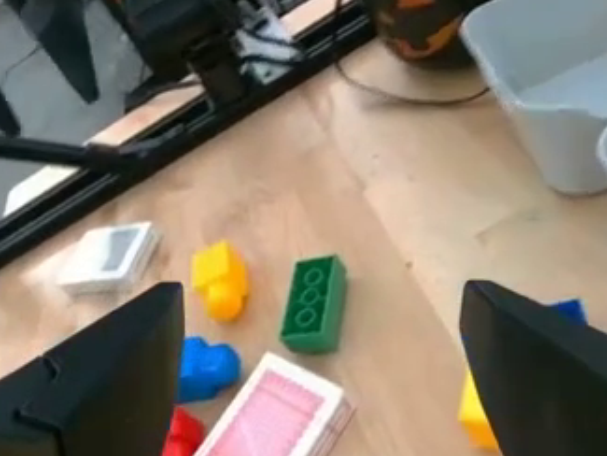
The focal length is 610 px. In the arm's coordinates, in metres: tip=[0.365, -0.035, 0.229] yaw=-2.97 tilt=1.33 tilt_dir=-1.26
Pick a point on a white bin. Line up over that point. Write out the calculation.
White bin: pixel (589, 40)
Going straight down, the gripper lands: below the image
Offset right in the image ≈ 0.157 m
Offset up in the image ≈ 0.343 m
Image right, in the arm's axes = (cos(yaw), sin(yaw)) = (cos(-2.97), sin(-2.97)) = (-0.985, -0.171)
Image up, in the arm's axes = (-sin(yaw), cos(yaw)) = (0.171, -0.985)
Move = offset right · image right + offset up · image up = 0.157 · (-0.985, -0.171) + 0.343 · (0.171, -0.985) = (-0.096, -0.365) m
Target = tip + move = (0.365, -0.035) + (-0.096, -0.365) = (0.269, -0.400) m
Length of the move = √((-0.096)² + (-0.365)²) = 0.377 m
Lined up already (within 0.02 m)? 0.377 ≥ 0.02, so no
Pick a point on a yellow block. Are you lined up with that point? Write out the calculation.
Yellow block: pixel (219, 271)
Going straight down, the gripper lands: below the image
Offset right in the image ≈ -0.147 m
Offset up in the image ≈ 0.253 m
Image right, in the arm's axes = (cos(yaw), sin(yaw)) = (cos(-2.97), sin(-2.97)) = (-0.985, -0.171)
Image up, in the arm's axes = (-sin(yaw), cos(yaw)) = (0.171, -0.985)
Move = offset right · image right + offset up · image up = -0.147 · (-0.985, -0.171) + 0.253 · (0.171, -0.985) = (0.188, -0.224) m
Target = tip + move = (0.365, -0.035) + (0.188, -0.224) = (0.553, -0.259) m
Length of the move = √(0.188² + (-0.224)²) = 0.292 m
Lined up (within 0.02 m)? 0.292 ≥ 0.02, so no
